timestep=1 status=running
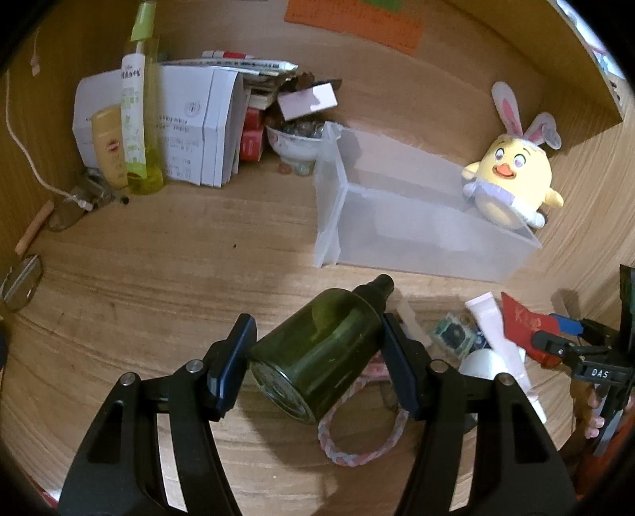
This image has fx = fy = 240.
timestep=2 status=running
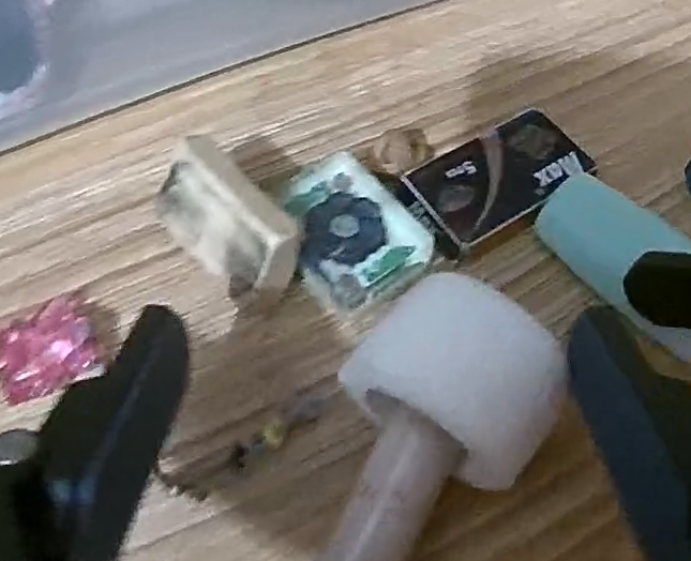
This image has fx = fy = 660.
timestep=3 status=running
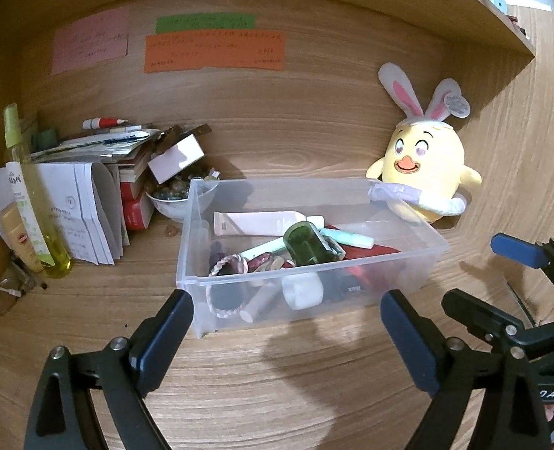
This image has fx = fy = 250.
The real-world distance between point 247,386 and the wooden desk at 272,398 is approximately 2 centimetres.
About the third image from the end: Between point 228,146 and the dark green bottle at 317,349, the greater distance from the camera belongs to point 228,146.
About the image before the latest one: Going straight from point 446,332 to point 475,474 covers 3 centimetres.
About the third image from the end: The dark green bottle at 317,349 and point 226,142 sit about 22 centimetres from each other.
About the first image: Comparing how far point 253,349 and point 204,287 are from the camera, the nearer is point 253,349.
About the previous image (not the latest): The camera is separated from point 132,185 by 17 centimetres.
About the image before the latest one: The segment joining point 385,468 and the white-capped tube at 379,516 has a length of 1 centimetre.
